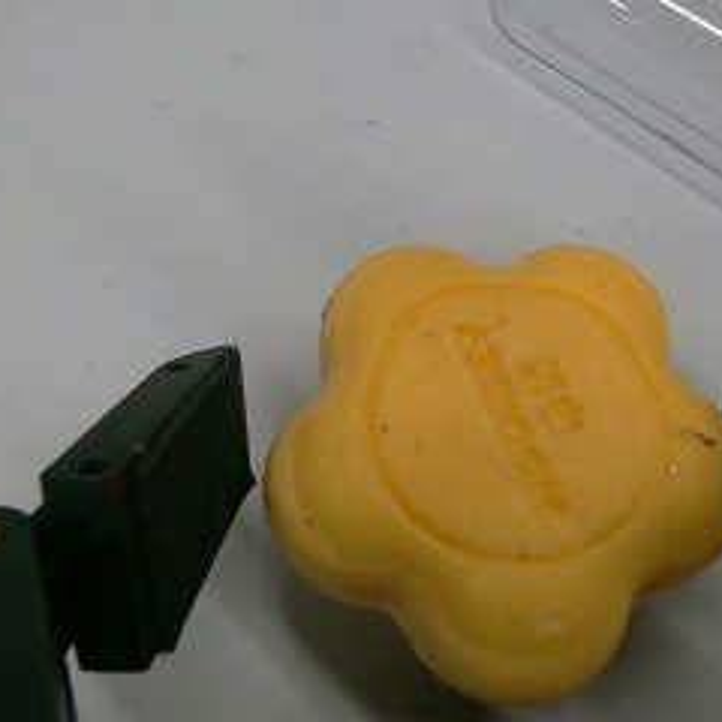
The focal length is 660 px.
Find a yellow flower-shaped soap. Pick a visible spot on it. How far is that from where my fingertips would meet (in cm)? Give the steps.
Where the fingertips would meet: pixel (477, 398), depth ≈ 11.2 cm
Yellow flower-shaped soap: pixel (509, 479), depth ≈ 7.8 cm
Forward = object depth − fingertip depth = 7.8 − 11.2 = -3.4 cm
Right of the fingertips ≈ 0.1 cm
Down from the fingertips ≈ 0.8 cm
Straight-line distance = √(forward² + right² + down²) = √((-3.4)² + 0.1² + 0.8²) = 3.5 cm
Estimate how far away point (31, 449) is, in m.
0.111
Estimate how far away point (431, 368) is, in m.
0.084
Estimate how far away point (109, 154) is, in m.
0.139
